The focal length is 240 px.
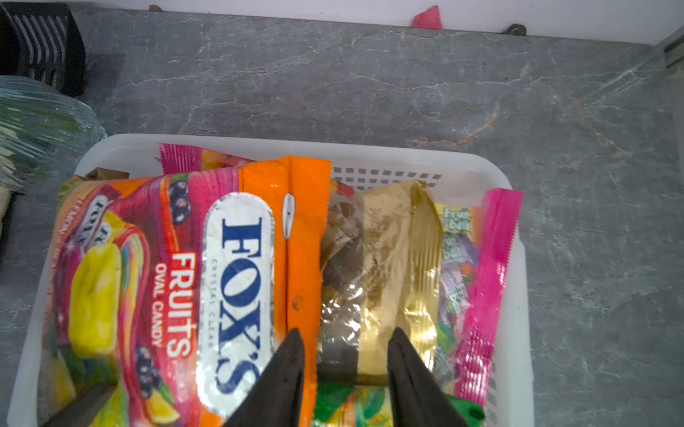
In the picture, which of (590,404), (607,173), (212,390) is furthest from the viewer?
(607,173)

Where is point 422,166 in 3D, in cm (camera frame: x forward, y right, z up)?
(18.8, 6.2, 3.0)

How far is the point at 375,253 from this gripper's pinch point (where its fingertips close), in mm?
52

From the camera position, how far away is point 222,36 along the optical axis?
32.9cm

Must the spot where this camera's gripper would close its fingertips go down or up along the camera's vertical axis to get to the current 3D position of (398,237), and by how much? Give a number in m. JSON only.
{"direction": "up", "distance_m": 0.035}

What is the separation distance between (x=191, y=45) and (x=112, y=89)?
118mm

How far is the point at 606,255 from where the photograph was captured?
27.4 centimetres

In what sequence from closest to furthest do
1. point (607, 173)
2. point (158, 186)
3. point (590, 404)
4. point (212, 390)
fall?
point (212, 390)
point (158, 186)
point (590, 404)
point (607, 173)

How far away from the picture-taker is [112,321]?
12.1 cm

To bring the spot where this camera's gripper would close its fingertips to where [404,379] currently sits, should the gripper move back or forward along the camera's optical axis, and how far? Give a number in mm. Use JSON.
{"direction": "back", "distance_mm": 22}

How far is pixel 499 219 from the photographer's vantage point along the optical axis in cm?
16.3

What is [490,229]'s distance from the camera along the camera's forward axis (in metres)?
0.16

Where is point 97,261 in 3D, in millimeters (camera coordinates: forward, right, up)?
(127, -131, -26)

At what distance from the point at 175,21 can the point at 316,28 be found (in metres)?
0.20

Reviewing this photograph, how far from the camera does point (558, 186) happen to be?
0.945 ft

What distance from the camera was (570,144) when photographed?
296mm

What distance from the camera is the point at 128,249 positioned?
0.13 metres

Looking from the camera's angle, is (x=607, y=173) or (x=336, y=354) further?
(x=607, y=173)

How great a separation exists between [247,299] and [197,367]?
3.8 cm

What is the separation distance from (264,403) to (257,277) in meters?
0.07

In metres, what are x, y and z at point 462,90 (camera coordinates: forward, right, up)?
(0.309, 0.154, 0.141)

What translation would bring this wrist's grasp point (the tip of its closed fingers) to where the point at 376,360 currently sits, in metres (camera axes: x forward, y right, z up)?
(0.033, 0.017, -0.026)

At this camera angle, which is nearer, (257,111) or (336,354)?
(336,354)

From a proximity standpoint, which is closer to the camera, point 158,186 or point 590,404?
point 158,186

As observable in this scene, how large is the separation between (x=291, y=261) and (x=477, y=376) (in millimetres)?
141

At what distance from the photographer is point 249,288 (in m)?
0.12
